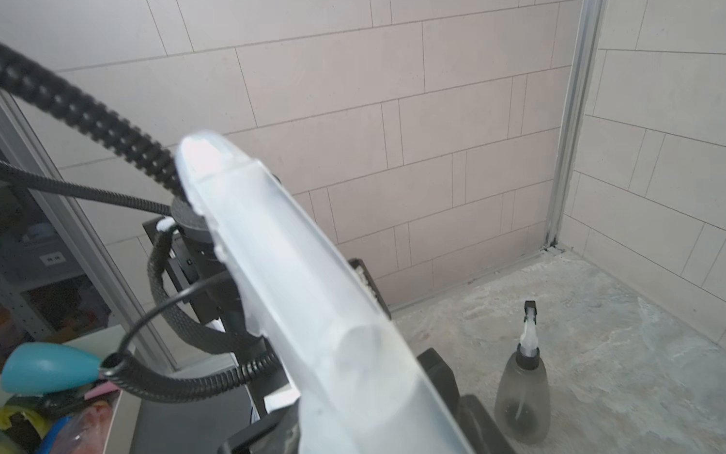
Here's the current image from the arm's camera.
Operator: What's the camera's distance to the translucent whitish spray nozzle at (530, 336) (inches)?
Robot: 17.7
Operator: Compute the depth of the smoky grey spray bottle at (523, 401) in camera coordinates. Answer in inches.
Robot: 18.8
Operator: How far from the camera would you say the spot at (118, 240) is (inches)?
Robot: 23.6
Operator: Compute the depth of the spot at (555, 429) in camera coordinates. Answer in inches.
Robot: 20.2
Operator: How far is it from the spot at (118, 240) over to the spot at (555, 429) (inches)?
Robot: 31.4
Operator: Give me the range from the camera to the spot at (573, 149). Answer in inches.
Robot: 30.8
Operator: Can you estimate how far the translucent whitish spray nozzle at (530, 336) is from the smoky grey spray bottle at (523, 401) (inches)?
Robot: 4.1
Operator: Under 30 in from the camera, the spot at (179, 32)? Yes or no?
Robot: Yes.
